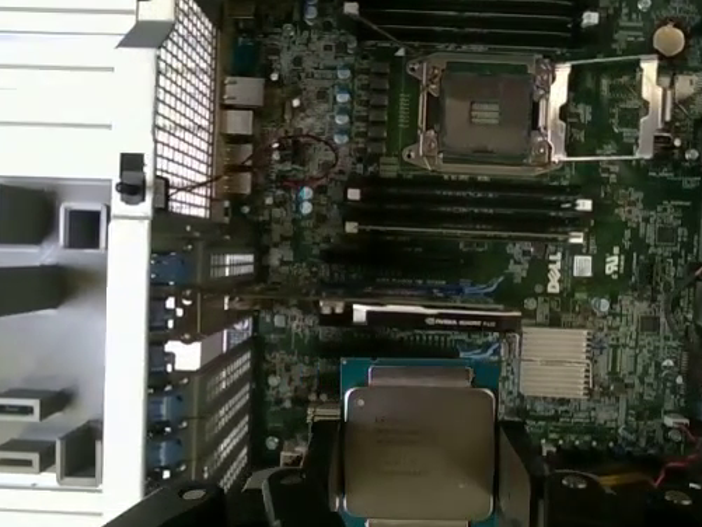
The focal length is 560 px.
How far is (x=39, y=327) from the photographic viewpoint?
39.4 cm

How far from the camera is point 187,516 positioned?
0.095m

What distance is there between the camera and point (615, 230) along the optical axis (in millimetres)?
353

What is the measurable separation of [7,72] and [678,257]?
0.476 m

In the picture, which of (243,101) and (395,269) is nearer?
(243,101)

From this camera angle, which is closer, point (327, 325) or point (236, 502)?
point (236, 502)

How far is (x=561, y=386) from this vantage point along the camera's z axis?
0.351 m

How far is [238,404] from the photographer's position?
1.095 ft

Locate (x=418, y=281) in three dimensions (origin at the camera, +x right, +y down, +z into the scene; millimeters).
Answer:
(44, 11, 360)

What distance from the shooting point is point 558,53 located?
0.351 m

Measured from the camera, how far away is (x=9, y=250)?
39.3 centimetres

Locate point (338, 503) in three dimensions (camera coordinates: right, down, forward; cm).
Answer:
(-0.4, 6.8, 15.6)

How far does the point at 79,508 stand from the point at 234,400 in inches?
7.15

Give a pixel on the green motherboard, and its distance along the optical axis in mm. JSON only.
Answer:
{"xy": [599, 278], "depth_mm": 354}

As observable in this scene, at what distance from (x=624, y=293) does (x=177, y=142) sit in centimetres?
28.6

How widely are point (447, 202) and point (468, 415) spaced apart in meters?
0.219

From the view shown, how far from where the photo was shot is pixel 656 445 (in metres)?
0.352

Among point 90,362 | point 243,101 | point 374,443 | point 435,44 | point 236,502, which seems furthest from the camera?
point 90,362
